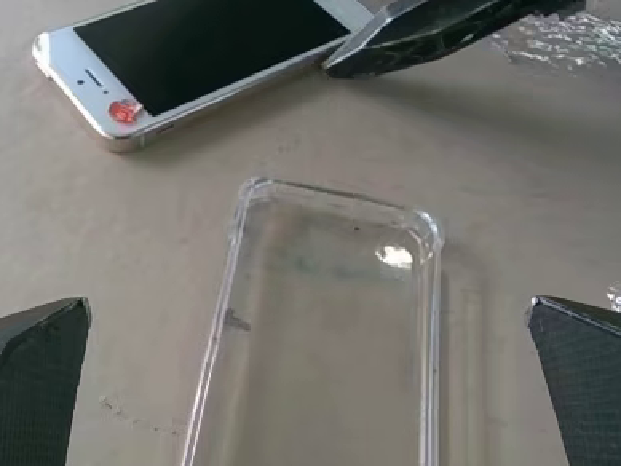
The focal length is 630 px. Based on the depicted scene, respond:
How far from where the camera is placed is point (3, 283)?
0.164 metres

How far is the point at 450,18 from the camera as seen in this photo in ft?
0.727

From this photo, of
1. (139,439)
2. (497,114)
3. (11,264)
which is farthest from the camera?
(497,114)

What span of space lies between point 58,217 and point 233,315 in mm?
61

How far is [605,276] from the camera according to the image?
8.08 inches

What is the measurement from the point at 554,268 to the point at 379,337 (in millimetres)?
65

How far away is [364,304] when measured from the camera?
0.182m

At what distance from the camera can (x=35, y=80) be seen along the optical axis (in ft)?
0.699

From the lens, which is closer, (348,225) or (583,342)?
(583,342)

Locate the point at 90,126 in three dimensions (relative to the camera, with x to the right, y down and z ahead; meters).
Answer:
(-0.071, -0.034, 0.200)

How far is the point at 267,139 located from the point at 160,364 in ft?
0.292

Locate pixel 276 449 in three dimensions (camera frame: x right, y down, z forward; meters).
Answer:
(-0.008, 0.053, 0.151)

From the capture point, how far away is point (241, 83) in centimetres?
22.0

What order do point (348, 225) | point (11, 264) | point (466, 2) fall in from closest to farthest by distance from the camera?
point (11, 264), point (348, 225), point (466, 2)

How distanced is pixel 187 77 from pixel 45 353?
0.154 meters

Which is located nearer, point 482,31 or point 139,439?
point 139,439

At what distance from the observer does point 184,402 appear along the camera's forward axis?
154mm

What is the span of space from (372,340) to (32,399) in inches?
4.49

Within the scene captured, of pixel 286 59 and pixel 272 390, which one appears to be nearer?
pixel 272 390

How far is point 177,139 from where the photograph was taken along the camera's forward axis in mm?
208

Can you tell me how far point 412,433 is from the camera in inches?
6.34

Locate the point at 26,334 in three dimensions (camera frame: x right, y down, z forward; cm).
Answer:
(-3.6, 1.3, 7.5)

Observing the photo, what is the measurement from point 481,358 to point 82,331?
11.9cm
